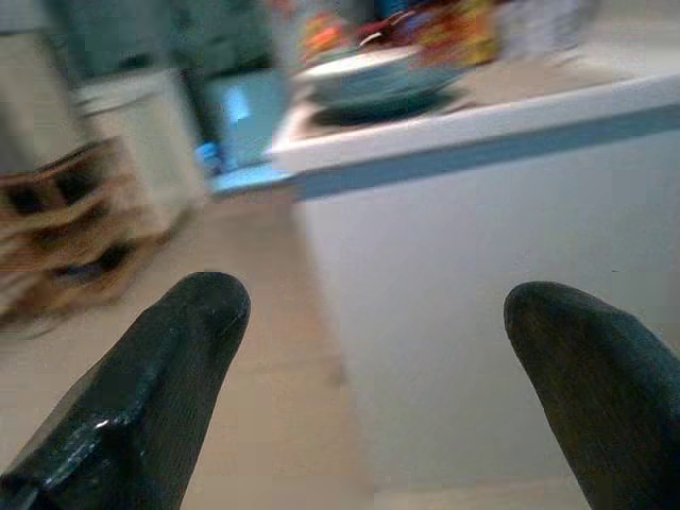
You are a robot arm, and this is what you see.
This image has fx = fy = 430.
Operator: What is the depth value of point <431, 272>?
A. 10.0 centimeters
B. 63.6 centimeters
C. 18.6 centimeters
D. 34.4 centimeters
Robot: B
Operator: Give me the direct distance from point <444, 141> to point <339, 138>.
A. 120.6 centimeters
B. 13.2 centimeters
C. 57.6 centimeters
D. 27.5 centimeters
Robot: B
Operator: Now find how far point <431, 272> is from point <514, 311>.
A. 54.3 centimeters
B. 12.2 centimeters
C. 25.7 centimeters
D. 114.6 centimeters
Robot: A
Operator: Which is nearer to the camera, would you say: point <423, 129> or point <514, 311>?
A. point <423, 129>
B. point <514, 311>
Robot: B
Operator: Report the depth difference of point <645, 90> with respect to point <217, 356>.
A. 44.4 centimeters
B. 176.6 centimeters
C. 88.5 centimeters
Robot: A
